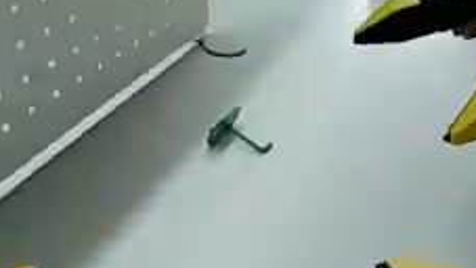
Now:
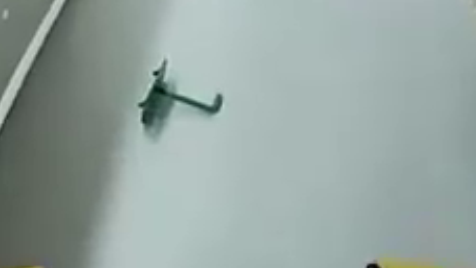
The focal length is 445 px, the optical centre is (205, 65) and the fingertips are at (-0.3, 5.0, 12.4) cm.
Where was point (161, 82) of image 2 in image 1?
[230, 120]
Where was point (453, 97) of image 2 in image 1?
[459, 191]
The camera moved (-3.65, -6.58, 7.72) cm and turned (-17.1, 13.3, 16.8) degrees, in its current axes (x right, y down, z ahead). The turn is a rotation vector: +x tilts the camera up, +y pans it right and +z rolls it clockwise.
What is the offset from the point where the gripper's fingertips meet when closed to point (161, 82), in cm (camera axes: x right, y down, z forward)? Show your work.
Same point in image 1: (230, 120)
Lens distortion: small
With the camera's turn undone = (230, 120) rotated by (17.1, -13.3, -16.8) degrees = (122, -7)
Shift in y = -7 − 82 = -89 px
Pixels from centre = -7 − 65 = -72 px
Depth = (focal length × move down − pixels from centre × move ahead) ÷ shift = (445 × (-6.58) − (-72) × 7.72) ÷ (-89) = (-2928.1 − (-555.84)) ÷ (-89) = -2372.26 ÷ (-89) = 26.7 cm
Right of the camera = (x − centre x) × depth ÷ focal length = (161 − 205) × 26.7 ÷ 445 = -2.6 cm
Down from the camera = (y − centre y) × depth ÷ focal length = (82 − 65) × 26.7 ÷ 445 = 1.0 cm
Offset = (right, down, depth) − fingertips = (-2.6, 1.0, 26.7) − (-0.3, 5.0, 12.4) = (-2.3, -4.0, 14.3) cm
Between the fingers? no
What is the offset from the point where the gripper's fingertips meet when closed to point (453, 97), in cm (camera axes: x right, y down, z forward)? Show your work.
Same point in image 1: (459, 191)
Lens distortion: too large to triangulate
Depth ≈ 26.4 cm
Right of the camera ≈ 16.6 cm
Down from the camera ≈ 2.1 cm
Offset = (right, down, depth) − fingertips = (16.6, 2.1, 26.4) − (-0.3, 5.0, 12.4) = (16.9, -2.9, 14.0) cm
Between the fingers? no
